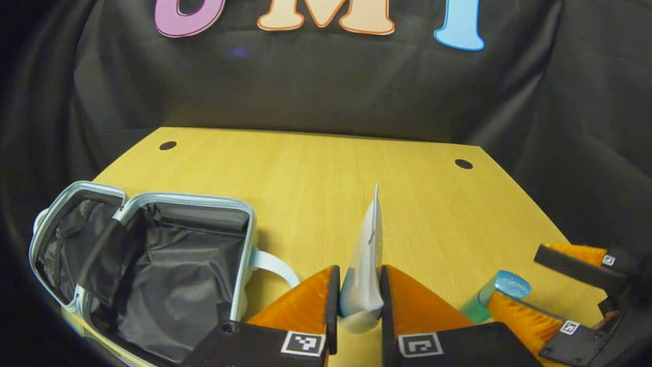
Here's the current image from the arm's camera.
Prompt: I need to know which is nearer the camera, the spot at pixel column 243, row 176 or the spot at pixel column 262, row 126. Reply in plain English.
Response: The spot at pixel column 243, row 176 is nearer the lens.

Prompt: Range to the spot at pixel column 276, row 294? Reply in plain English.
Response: Its depth is about 290 mm.

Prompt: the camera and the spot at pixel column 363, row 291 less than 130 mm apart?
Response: yes

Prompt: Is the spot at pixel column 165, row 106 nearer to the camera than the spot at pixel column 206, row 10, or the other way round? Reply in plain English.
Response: Going with the spot at pixel column 206, row 10.

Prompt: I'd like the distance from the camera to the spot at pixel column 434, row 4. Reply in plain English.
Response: About 440 mm.

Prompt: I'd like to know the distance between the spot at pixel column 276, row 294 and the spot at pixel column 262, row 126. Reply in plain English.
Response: approx 538 mm

